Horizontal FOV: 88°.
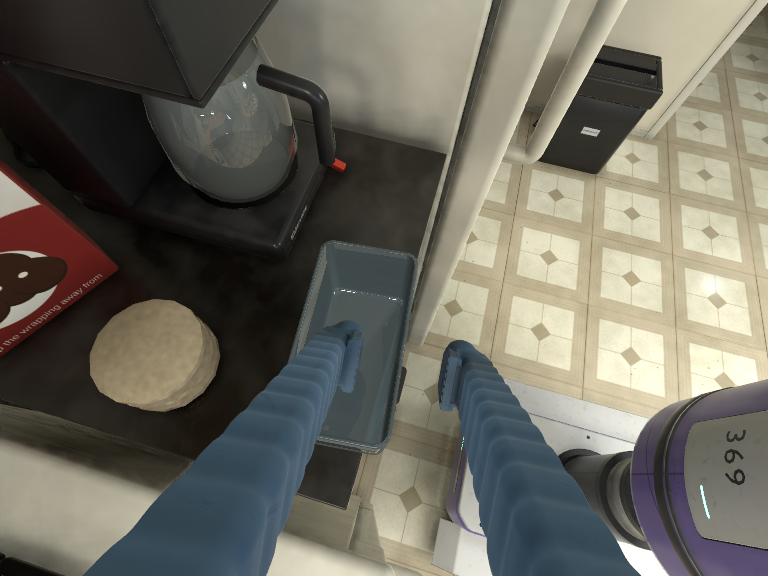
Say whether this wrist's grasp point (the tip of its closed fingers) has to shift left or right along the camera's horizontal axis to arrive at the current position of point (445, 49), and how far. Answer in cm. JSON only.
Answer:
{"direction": "right", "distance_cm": 4.9}

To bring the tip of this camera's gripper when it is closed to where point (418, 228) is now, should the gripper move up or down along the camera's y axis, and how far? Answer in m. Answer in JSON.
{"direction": "up", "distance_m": 0.123}

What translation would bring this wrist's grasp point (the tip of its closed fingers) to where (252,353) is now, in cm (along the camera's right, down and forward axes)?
(-13.6, 0.5, 7.3)

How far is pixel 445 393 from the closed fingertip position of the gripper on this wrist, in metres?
0.046

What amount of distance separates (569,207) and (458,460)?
1.098 m

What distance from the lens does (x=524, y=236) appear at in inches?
59.55

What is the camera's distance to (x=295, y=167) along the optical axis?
16.58 inches

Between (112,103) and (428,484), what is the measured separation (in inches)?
44.62

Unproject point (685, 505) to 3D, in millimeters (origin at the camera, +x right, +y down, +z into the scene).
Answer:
(344, 248, 449)

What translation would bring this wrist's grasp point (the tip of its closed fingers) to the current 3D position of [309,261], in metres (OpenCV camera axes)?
(-0.091, -0.085, 0.117)

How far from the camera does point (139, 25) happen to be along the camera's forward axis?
199 millimetres

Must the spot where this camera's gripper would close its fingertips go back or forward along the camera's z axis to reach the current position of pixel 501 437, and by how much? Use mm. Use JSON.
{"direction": "back", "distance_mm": 153}

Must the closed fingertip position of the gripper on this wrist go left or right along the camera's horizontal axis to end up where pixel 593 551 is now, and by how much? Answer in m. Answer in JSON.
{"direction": "right", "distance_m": 0.034}

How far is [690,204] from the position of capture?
1612 millimetres

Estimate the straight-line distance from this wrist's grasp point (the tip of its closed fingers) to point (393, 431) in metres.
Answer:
0.970

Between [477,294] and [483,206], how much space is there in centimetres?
39.0

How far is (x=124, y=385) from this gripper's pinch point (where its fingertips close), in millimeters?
212

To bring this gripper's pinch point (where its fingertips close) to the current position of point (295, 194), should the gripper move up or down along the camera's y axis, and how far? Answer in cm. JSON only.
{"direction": "up", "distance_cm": 15.3}

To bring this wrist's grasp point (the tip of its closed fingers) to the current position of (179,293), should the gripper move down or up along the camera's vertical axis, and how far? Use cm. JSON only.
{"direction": "up", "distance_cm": 5.1}

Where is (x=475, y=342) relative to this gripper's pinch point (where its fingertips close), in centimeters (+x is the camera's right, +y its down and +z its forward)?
(29.4, 12.6, 102.5)
